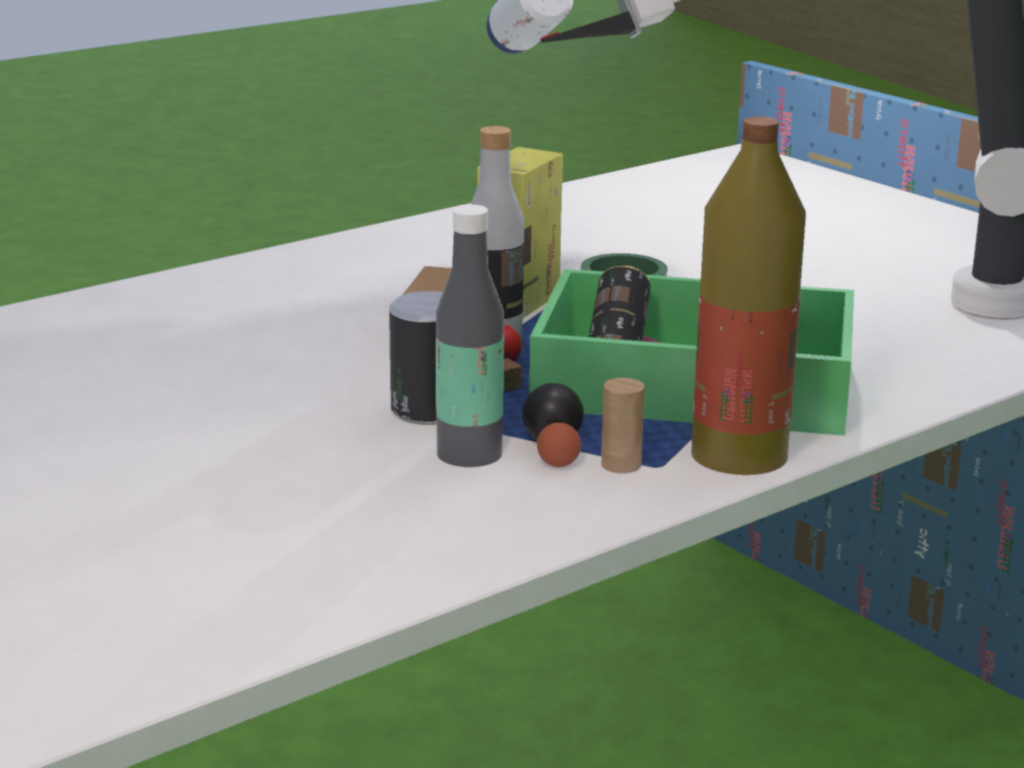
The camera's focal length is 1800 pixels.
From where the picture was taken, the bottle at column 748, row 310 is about 1.5 m away.
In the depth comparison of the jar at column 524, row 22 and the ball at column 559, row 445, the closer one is the ball.
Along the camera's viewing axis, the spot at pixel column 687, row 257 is 2.2 m out.
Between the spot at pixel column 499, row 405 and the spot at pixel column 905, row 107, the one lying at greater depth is the spot at pixel column 905, row 107.
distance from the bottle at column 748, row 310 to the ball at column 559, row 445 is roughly 0.2 m
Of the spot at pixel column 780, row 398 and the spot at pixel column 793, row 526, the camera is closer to the spot at pixel column 780, row 398.
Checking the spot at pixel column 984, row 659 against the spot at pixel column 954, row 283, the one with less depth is the spot at pixel column 954, row 283.
